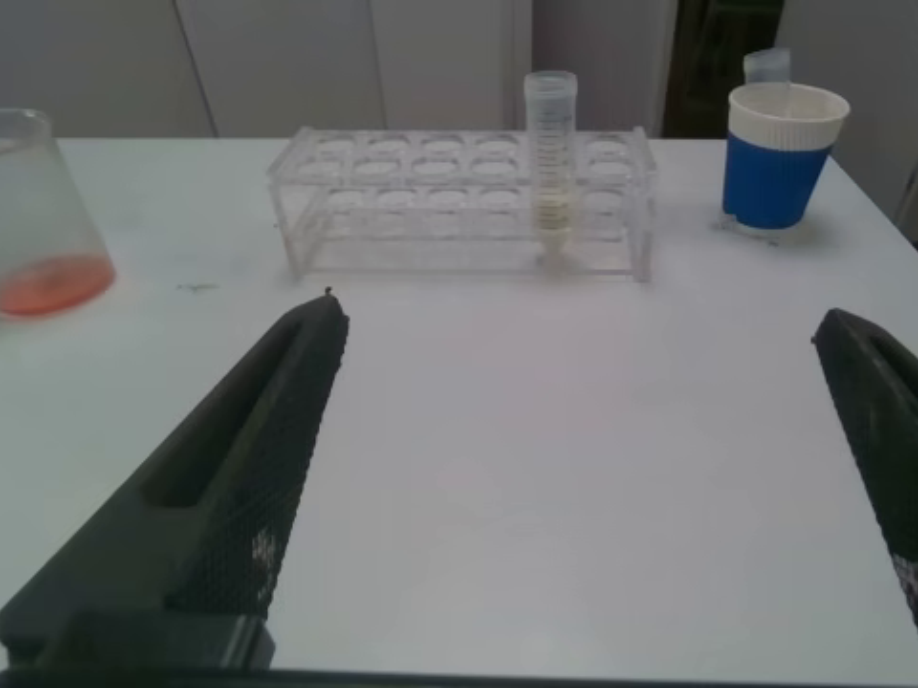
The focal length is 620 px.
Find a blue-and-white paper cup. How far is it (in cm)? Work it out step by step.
Pixel: (765, 192)
Opposite edges: (780, 229), (790, 84)
Apparent span = √((790 - 780)² + (229 - 84)²) = 145 px
Real span ≈ 10.1 cm
Depth = focal length × real span / apparent span = 620 × 10.1 / 145 = 43.2 cm
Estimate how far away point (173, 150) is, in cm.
58.7
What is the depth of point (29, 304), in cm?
38.0
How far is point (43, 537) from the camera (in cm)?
26.6
